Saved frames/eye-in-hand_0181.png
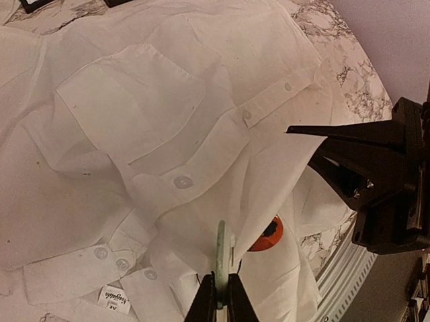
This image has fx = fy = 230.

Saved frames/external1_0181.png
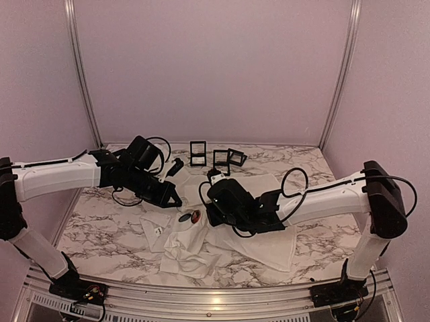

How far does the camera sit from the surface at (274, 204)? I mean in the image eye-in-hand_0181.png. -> approximately 13.0cm
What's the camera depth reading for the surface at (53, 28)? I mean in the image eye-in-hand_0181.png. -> approximately 18.5cm
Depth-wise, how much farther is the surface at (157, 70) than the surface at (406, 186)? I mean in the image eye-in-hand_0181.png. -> approximately 13.9cm
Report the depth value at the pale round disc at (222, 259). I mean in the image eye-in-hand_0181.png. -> approximately 9.1cm
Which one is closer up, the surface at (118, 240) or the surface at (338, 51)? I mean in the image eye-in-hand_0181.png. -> the surface at (118, 240)
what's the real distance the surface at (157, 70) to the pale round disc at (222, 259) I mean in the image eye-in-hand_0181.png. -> approximately 21.5cm
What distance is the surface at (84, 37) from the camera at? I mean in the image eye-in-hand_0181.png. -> approximately 20.2cm
